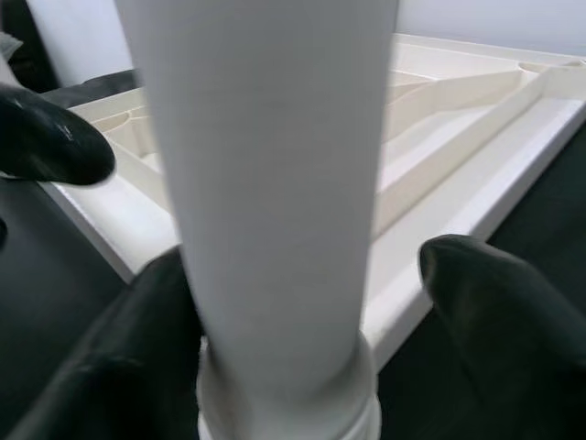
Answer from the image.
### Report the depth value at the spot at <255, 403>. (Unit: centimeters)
7.1

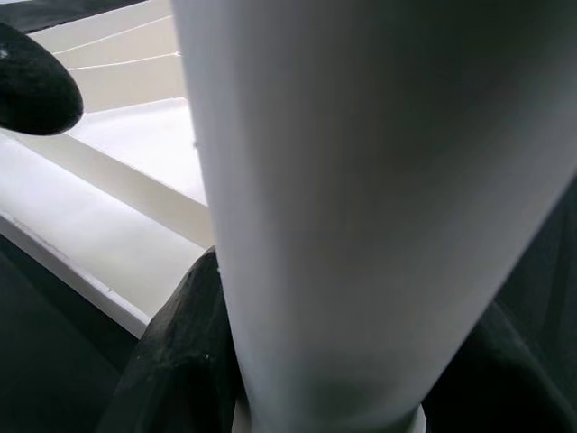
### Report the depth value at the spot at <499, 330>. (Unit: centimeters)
6.1

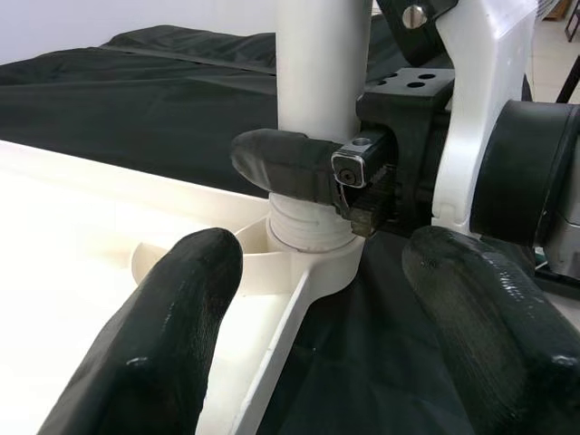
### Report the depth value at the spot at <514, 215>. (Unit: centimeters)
10.0

